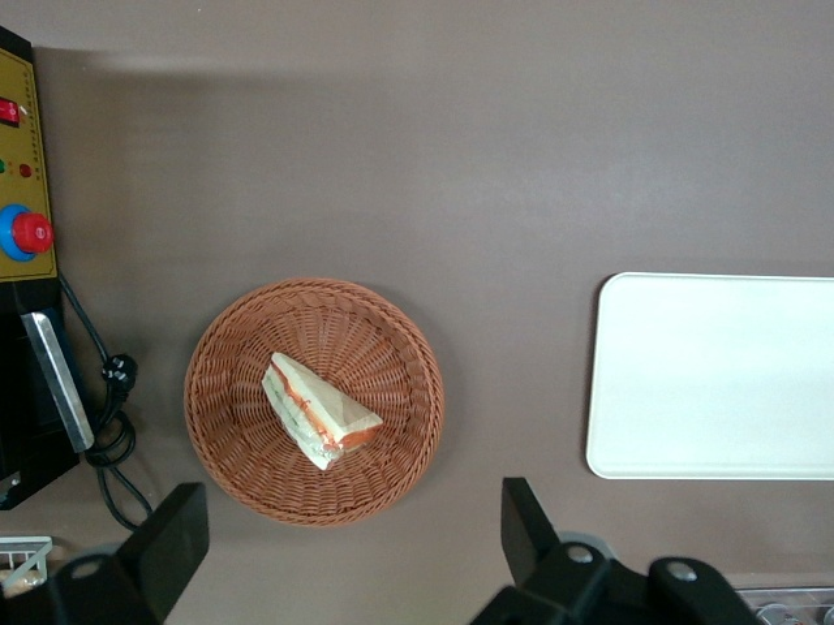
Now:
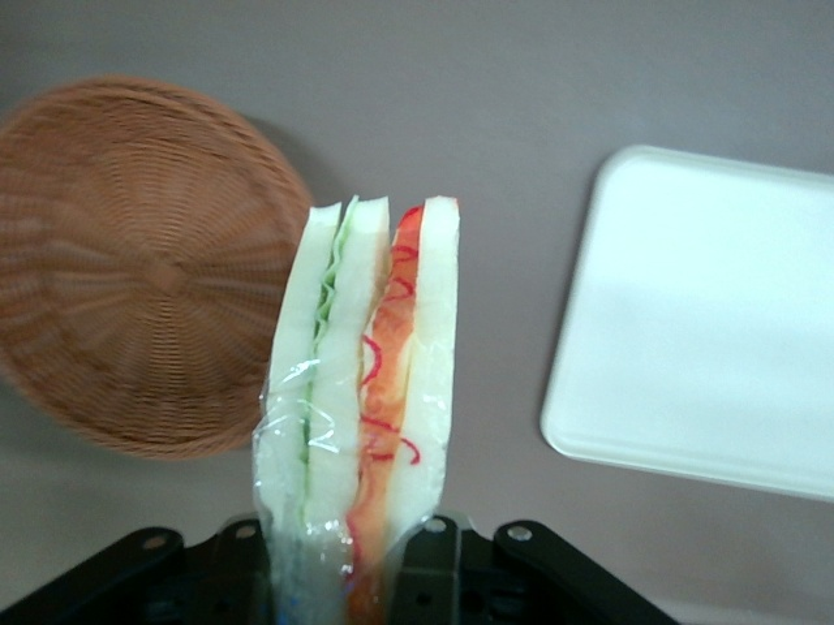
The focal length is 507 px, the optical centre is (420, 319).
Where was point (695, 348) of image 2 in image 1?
[679, 393]
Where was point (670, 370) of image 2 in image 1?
[666, 410]
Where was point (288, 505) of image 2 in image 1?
moved
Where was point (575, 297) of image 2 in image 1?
[596, 371]
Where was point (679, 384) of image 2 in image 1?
[674, 418]
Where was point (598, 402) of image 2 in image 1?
[623, 439]
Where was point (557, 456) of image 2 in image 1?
[600, 480]
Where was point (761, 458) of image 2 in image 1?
[737, 460]
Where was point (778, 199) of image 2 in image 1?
[712, 292]
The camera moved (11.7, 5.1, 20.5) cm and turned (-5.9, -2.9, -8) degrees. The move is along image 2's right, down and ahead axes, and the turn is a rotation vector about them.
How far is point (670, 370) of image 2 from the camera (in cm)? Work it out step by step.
Match in image 1: (666, 410)
Lens distortion: small
Corrected for the turn = (666, 410) rotated by (5.9, 2.9, 8) degrees = (682, 394)
Shift in y = 394 - 370 = 24 px
Pixels from centre = 394 - 319 = 75 px
Depth = (focal length · move down - pixels from centre · move ahead) / shift = (507 · 5.1 - 75 · 20.5) / 24 = (2585.7 - 1537.5) / 24 = 1048.2 / 24 = 43.7 cm
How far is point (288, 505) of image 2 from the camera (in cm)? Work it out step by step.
Match in image 1: it moved, so can't triangulate
Estimated depth ≈ 10.8 cm
